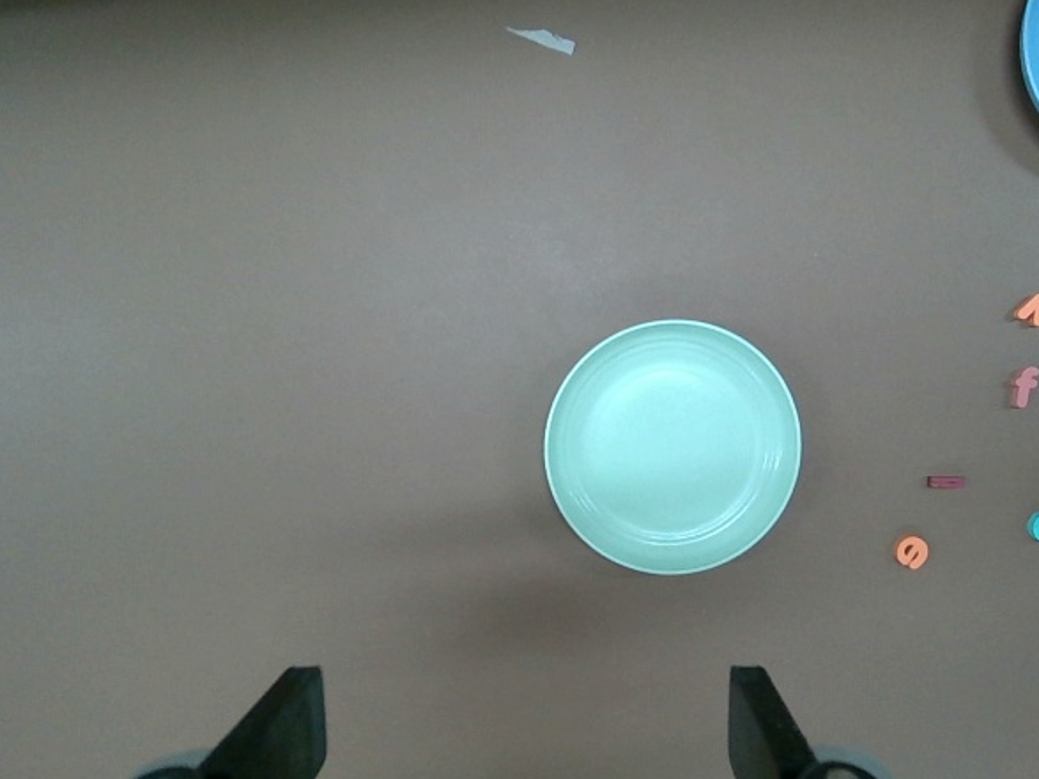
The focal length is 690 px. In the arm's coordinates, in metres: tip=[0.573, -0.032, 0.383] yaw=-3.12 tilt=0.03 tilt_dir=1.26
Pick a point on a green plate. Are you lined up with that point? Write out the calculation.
Green plate: at (675, 436)
Going straight down, the gripper lands at: (563, 447)
Error right in the image ≈ 0.088 m
Error up in the image ≈ 0.005 m
Image right, in the arm's axes = (cos(yaw), sin(yaw)) = (cos(-3.12), sin(-3.12)) = (-1.000, -0.022)
Image up, in the arm's axes = (-sin(yaw), cos(yaw)) = (0.022, -1.000)
Move = error right × image right + error up × image up = 0.088 × (-1.000, -0.022) + 0.005 × (0.022, -1.000) = (-0.088, -0.007) m
Target = tip + move = (0.573, -0.032) + (-0.088, -0.007) = (0.485, -0.039) m
Length of the move = √((-0.088)² + (-0.007)²) = 0.088 m
Lined up (within 0.02 m)? 0.088 ≥ 0.02, so no
